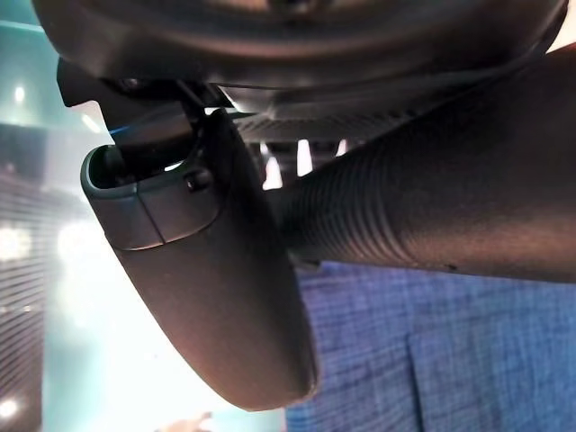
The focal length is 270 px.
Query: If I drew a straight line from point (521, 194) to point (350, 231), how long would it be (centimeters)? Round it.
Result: 3
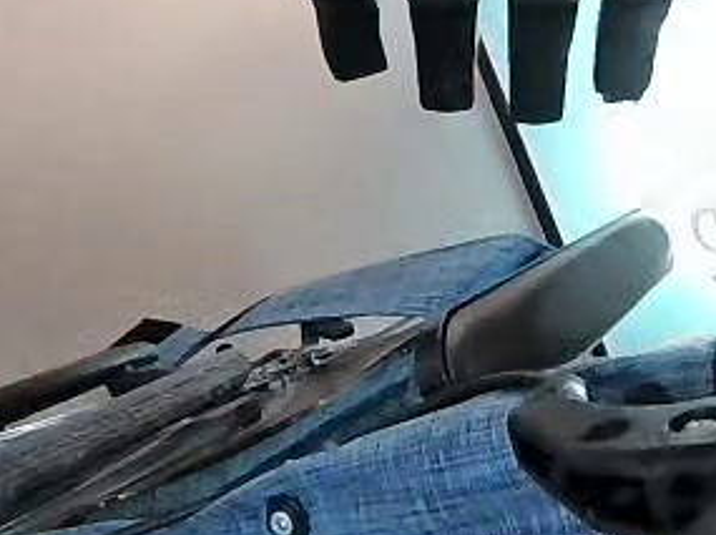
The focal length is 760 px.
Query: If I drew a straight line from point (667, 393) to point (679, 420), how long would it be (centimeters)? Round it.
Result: 6
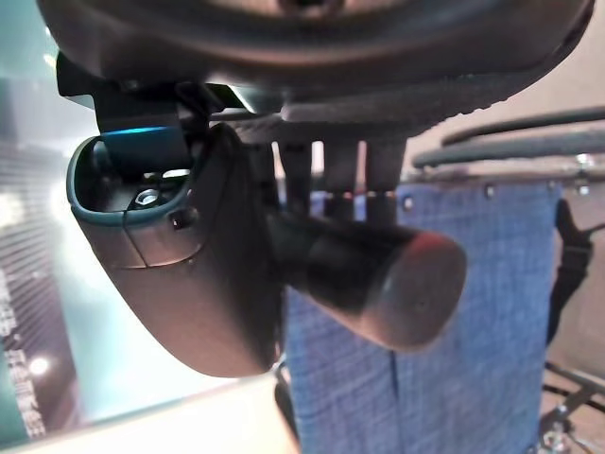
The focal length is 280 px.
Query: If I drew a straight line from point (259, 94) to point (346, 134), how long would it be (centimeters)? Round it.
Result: 4
